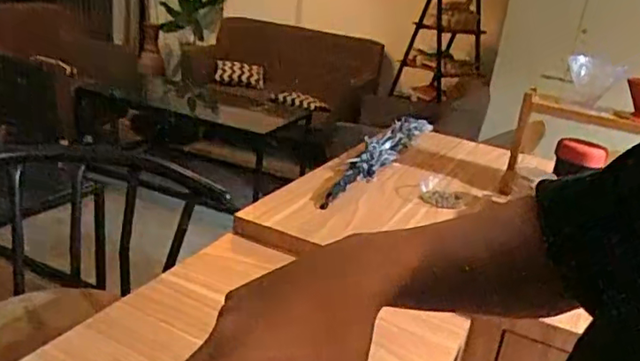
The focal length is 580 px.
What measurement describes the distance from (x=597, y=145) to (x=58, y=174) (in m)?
1.160

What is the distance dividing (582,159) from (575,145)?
3.0 centimetres

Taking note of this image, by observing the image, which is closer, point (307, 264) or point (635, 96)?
point (307, 264)

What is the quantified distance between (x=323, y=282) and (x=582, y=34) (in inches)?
96.44

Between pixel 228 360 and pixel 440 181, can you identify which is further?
pixel 440 181

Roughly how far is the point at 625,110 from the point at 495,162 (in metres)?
0.399

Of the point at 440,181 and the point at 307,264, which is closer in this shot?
the point at 307,264

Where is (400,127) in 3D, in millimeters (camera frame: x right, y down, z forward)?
(192, -125, 1367)

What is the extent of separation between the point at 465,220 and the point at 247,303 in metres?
0.165

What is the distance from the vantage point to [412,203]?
1057mm

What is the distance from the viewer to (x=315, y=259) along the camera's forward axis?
37.7cm

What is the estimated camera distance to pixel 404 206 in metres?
1.043

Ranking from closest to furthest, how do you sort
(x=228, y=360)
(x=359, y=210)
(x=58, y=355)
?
(x=228, y=360) < (x=58, y=355) < (x=359, y=210)

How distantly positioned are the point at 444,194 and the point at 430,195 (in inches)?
1.15

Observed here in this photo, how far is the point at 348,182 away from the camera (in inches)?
42.67

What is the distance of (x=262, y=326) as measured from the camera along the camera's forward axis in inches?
13.73

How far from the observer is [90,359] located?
2.043ft

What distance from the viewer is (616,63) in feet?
3.438

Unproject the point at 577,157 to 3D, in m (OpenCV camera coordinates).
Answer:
(0.485, -0.042, 1.084)

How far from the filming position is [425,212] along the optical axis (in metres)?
1.035

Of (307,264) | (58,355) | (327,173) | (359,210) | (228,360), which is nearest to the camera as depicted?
(228,360)

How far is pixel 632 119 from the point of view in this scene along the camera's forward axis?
3.487 feet

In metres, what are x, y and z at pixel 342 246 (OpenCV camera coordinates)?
(0.015, 0.045, 0.389)
